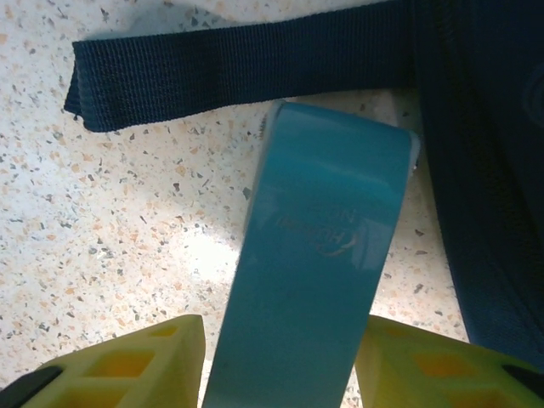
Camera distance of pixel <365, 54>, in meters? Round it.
0.10 m
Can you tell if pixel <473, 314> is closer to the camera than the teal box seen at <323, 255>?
no
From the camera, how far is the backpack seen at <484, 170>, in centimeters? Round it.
10 cm
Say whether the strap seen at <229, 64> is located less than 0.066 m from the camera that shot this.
no
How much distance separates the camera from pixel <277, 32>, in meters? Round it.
0.10 m
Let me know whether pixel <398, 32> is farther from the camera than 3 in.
yes
